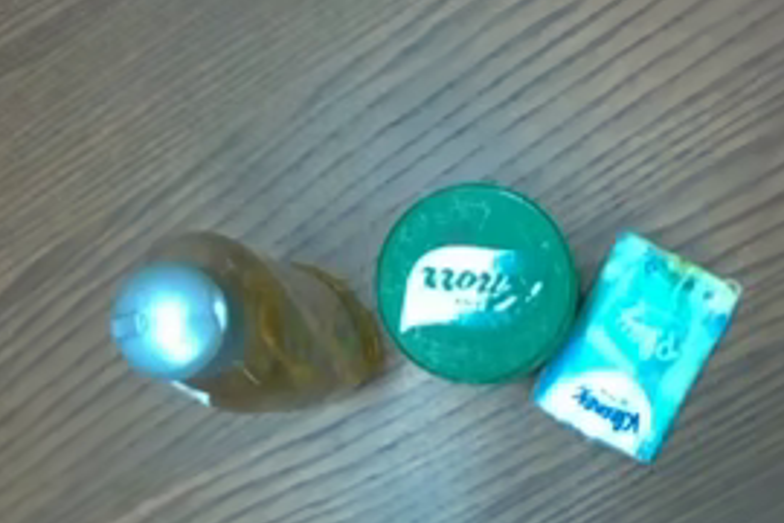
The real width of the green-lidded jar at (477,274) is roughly 6 cm.
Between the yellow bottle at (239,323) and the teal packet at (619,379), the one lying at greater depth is the teal packet.
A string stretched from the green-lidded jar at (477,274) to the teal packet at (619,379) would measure 8 cm.
